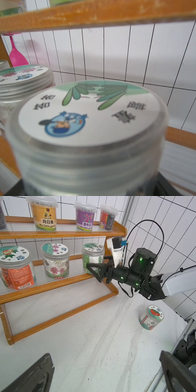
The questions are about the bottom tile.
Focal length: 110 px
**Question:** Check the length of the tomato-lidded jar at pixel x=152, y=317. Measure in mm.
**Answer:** 116 mm

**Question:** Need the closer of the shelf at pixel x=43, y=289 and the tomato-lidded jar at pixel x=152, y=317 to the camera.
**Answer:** the shelf

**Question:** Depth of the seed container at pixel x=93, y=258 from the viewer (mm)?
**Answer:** 370 mm

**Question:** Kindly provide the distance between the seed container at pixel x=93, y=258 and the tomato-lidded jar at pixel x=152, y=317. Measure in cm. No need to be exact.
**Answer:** 34 cm

